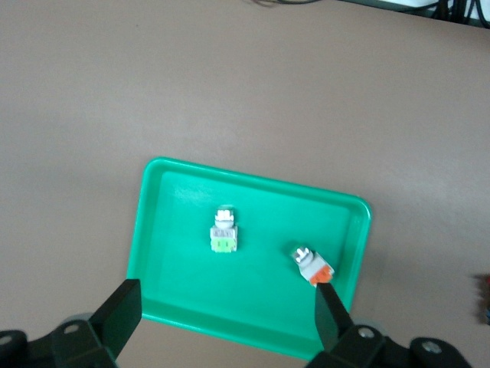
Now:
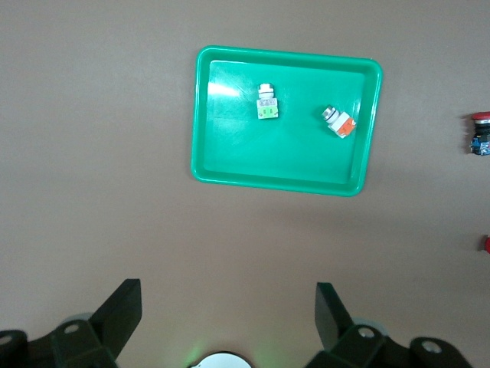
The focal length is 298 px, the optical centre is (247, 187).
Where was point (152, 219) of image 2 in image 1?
hidden
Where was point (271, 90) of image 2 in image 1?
[230, 219]
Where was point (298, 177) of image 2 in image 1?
[257, 324]
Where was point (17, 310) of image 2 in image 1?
out of view
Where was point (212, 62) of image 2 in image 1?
[165, 173]
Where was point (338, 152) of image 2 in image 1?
[310, 299]
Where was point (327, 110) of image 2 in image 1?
[298, 251]
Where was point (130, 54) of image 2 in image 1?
[71, 152]
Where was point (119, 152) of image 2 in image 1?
[42, 263]
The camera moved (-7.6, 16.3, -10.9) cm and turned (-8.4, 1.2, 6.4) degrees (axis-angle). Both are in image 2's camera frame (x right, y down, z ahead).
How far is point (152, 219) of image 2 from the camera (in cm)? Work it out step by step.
In image 1: hidden, so can't triangulate
Depth: about 63.8 cm
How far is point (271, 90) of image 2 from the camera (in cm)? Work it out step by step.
In image 1: (230, 219)
Lens distortion: small
Without the rotation = (230, 219) rotated by (8.4, -1.2, -6.4) degrees = (225, 177)
Disparity in y = 177 - 90 = 87 px
Pixels from centre = 177 - 187 = -10 px
Depth = (focal length * move down - pixels from centre * move ahead) / disparity = (298 * 16.3 - (-10) * (-10.9)) / 87 = (4857.4 - 109) / 87 = 4748.4 / 87 = 54.6 cm
